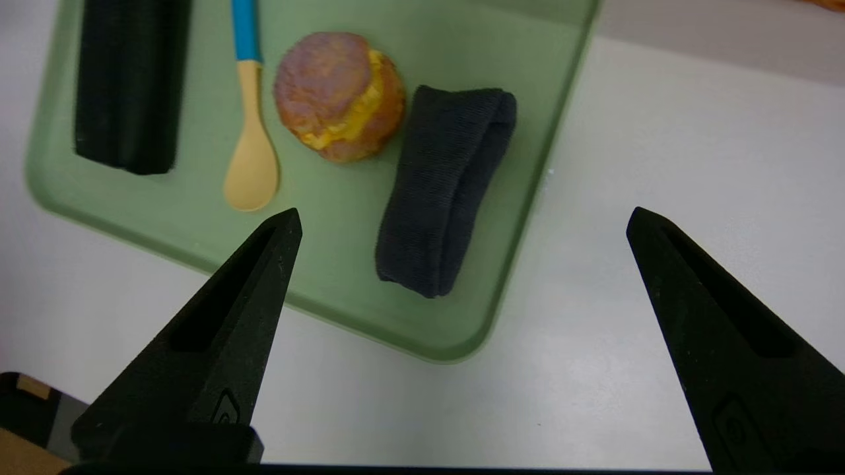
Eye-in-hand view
Query: More than 0.03 metres wide: is that true of the bun at pixel <338, 90>?
Result: yes
Query: From the camera's point of view, which is nearer: the bun at pixel <338, 90> or the blue handle?
Result: bun
Query: How far away from the viewer does the yellow spoon sit? Use m.
Result: 0.303
